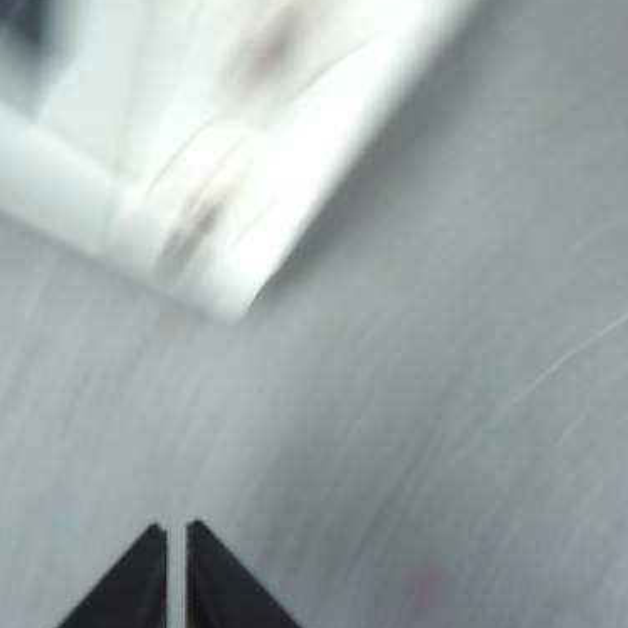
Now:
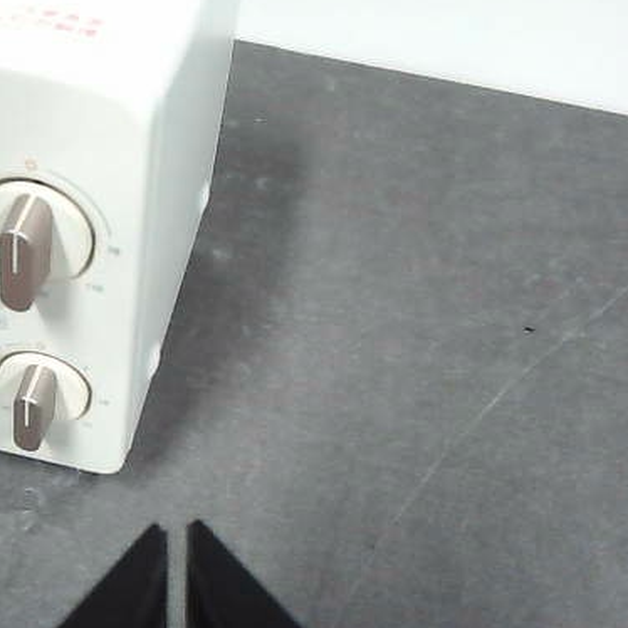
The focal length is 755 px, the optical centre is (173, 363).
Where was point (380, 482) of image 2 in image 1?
[498, 368]
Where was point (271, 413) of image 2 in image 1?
[402, 273]
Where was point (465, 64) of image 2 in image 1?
out of view
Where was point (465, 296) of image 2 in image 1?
out of view
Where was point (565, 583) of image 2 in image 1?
out of view
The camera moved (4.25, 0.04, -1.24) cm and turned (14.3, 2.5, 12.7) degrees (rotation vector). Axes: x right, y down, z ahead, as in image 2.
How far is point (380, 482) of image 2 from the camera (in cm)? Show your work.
Same point in image 1: (498, 368)
Lens distortion: small
Without the rotation = (498, 368) rotated by (-14.3, -2.5, -12.7) degrees = (480, 488)
Parallax in x = 480 − 380 = 100 px
Pixels from centre = 480 − 173 = 307 px
Depth = (focal length × move right − pixels from centre × move ahead) ÷ parallax = (755 × 4.25 − 307 × (-1.24)) ÷ 100 = (3208.75 − (-380.68)) ÷ 100 = 3589.43 ÷ 100 = 35.9 cm
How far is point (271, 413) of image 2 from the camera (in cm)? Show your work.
Same point in image 1: (402, 273)
Lens distortion: small
Without the rotation = (402, 273) rotated by (-14.3, -2.5, -12.7) degrees = (361, 417)
Parallax in x = 361 − 271 = 90 px
Pixels from centre = 361 − 173 = 188 px
Depth = (focal length × move right − pixels from centre × move ahead) ÷ parallax = (755 × 4.25 − 188 × (-1.24)) ÷ 90 = (3208.75 − (-233.12)) ÷ 90 = 3441.87 ÷ 90 = 38.2 cm
